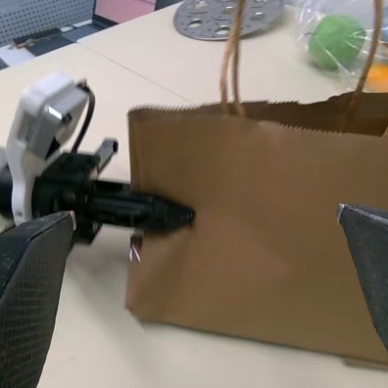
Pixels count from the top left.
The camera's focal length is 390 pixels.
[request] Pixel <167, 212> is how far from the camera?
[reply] 0.247 meters, roughly.
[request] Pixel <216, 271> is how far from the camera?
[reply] 0.262 meters, roughly.
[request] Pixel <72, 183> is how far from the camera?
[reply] 0.247 meters, roughly.
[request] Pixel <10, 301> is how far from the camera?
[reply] 0.064 meters, roughly.
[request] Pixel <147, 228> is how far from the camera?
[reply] 0.258 meters, roughly.
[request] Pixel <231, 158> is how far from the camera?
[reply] 0.226 meters, roughly.
